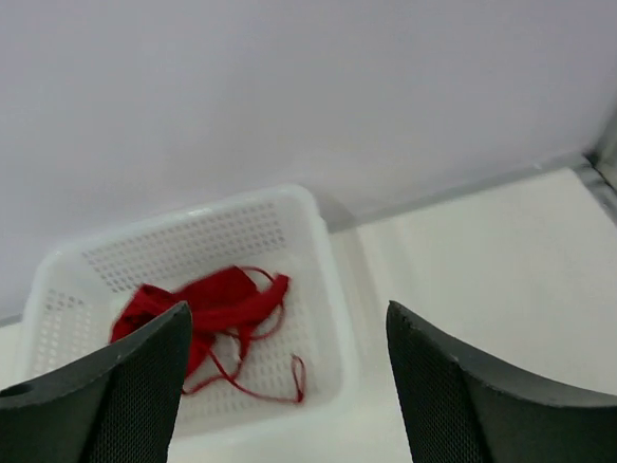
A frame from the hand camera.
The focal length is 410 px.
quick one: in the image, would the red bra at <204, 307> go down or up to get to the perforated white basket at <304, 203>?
up
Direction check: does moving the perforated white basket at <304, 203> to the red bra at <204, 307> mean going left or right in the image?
left
